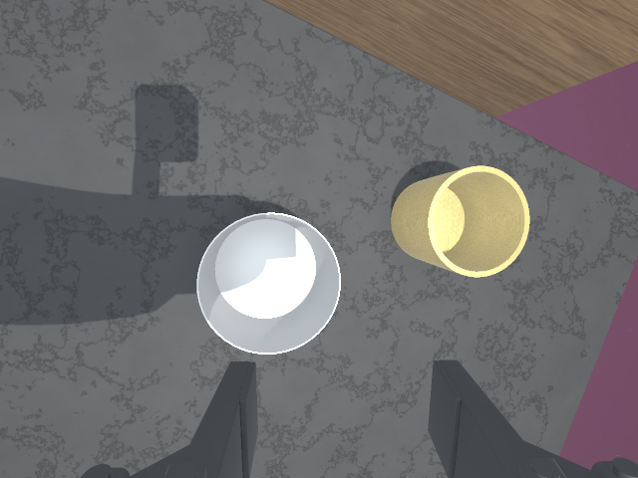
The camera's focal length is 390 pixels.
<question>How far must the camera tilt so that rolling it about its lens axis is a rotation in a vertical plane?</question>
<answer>79°</answer>
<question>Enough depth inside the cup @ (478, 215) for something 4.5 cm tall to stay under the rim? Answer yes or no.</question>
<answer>yes</answer>
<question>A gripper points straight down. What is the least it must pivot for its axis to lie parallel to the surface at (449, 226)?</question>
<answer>90°</answer>
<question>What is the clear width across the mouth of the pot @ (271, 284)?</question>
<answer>11.6 cm</answer>
